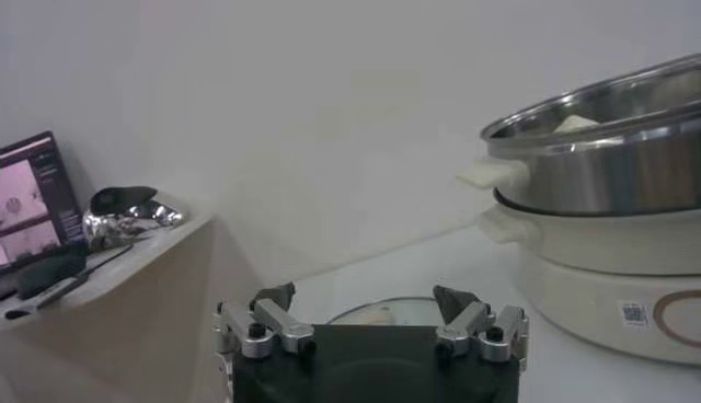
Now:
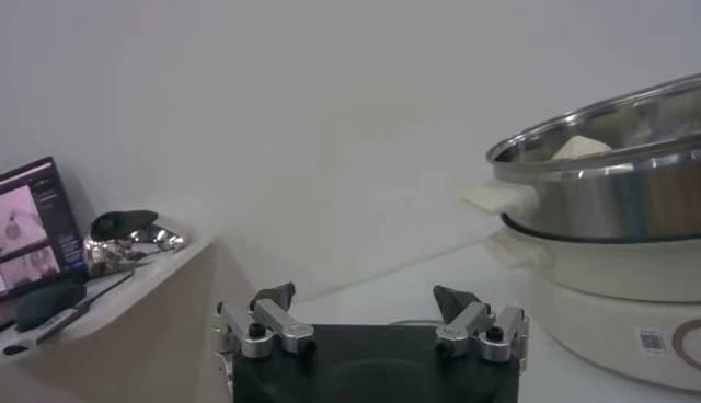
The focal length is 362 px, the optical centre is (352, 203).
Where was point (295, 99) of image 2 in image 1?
[294, 77]
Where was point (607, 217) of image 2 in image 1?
[595, 191]
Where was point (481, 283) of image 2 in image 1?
[475, 262]
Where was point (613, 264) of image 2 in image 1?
[600, 238]
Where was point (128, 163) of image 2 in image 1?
[127, 139]
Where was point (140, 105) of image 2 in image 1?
[139, 81]
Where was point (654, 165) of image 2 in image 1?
[644, 138]
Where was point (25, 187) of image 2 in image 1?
[25, 162]
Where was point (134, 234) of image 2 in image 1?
[133, 210]
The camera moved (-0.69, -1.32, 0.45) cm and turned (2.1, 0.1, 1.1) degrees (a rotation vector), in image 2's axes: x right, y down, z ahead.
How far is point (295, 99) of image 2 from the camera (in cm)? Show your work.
Same point in image 1: (294, 77)
Lens distortion: small
Corrected for the turn = (294, 77) rotated by (-2.1, -0.1, -1.1) degrees = (292, 93)
Parallax in y = 93 − 99 = -6 px, too small to triangulate
Depth ≈ 68.3 cm
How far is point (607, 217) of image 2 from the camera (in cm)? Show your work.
Same point in image 1: (595, 191)
Lens distortion: small
Corrected for the turn = (595, 191) rotated by (-2.1, -0.1, -1.1) degrees = (594, 200)
Parallax in y = 200 − 217 = -17 px
Pixels from centre = 200 − 203 = -3 px
Depth = (focal length × move down − pixels from centre × move ahead) ÷ parallax = (362 × (-1.32) − (-3) × 0.45) ÷ (-17) = (-477.84 − (-1.35)) ÷ (-17) = -476.49 ÷ (-17) = 28.0 cm
